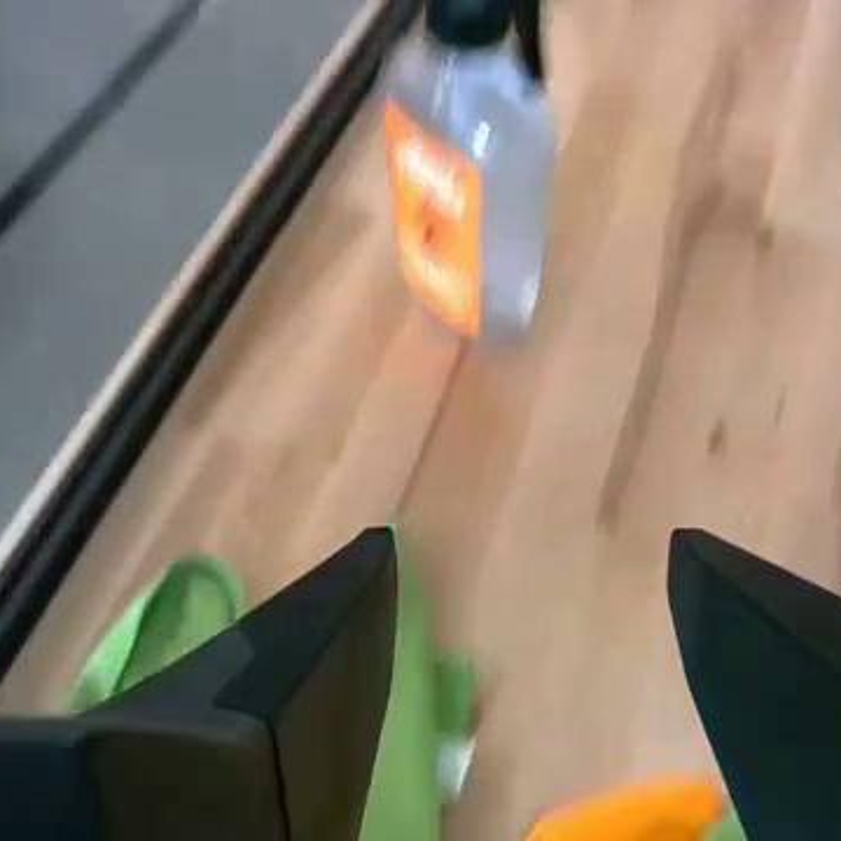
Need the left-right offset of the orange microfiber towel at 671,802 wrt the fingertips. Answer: Right 2.9 inches.
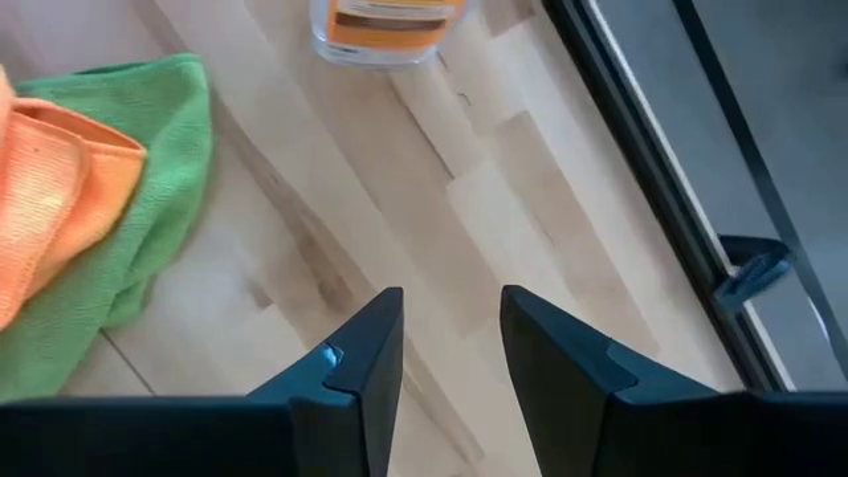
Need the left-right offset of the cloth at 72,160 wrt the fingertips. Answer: Left 7.1 inches.
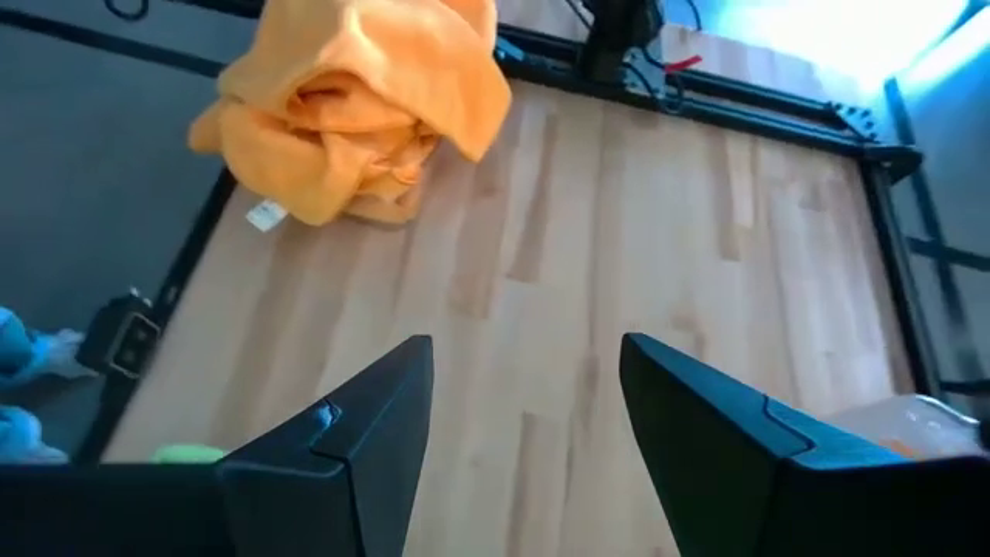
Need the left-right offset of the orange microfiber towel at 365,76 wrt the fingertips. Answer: Left 4.3 inches.
